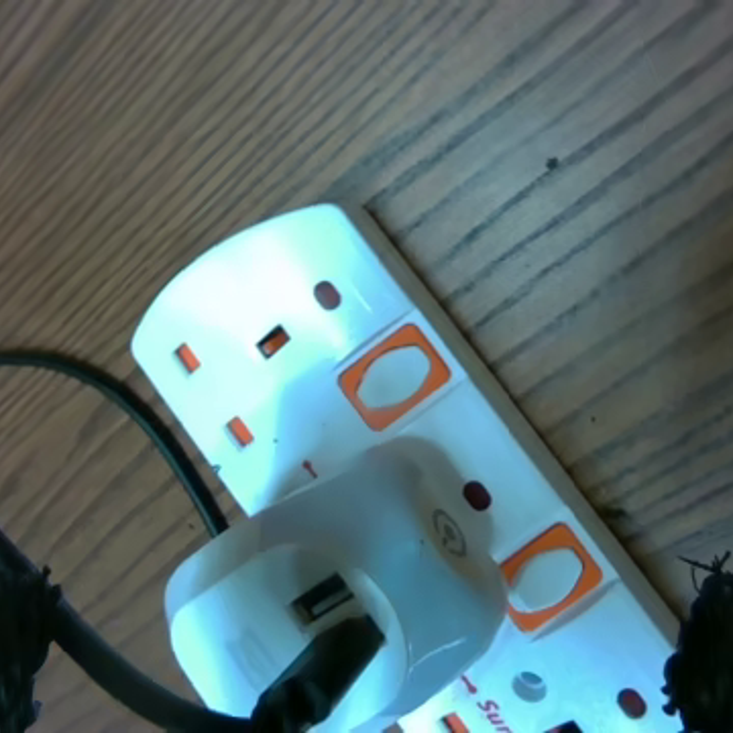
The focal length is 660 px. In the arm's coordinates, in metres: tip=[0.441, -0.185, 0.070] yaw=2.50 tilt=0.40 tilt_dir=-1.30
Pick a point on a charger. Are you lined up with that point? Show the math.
Charger: pixel (322, 668)
Where the gripper would land: (412, 540)
Error right in the picture ~ -0.010 m
Error up in the picture ~ -0.018 m
Picture right, in the arm's axes = (cos(yaw), sin(yaw)) = (cos(2.50), sin(2.50)) = (-0.801, 0.598)
Picture up, in the arm's axes = (-sin(yaw), cos(yaw)) = (-0.598, -0.801)
Move = error right * picture right + error up * picture up = -0.010 * (-0.801, 0.598) + (-0.018) * (-0.598, -0.801) = (0.019, 0.008) m
Goal = tip + move = (0.441, -0.185) + (0.019, 0.008) = (0.460, -0.177) m
Length of the move = sqrt(0.019**2 + 0.008**2) = 0.021 m
Lined up (within 0.02 m)? 0.021 >= 0.02, so no
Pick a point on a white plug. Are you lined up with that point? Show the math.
White plug: pixel (341, 571)
Where the gripper would land: (412, 540)
Error right in the picture ~ -0.012 m
Error up in the picture ~ -0.007 m
Picture right, in the arm's axes = (cos(yaw), sin(yaw)) = (cos(2.50), sin(2.50)) = (-0.801, 0.598)
Picture up, in the arm's axes = (-sin(yaw), cos(yaw)) = (-0.598, -0.801)
Move = error right * picture right + error up * picture up = -0.012 * (-0.801, 0.598) + (-0.007) * (-0.598, -0.801) = (0.014, -0.002) m
Goal = tip + move = (0.441, -0.185) + (0.014, -0.002) = (0.455, -0.187) m
Length of the move = sqrt(0.014**2 + (-0.002)**2) = 0.014 m
Lined up (within 0.02 m)? 0.014 < 0.02, so yes
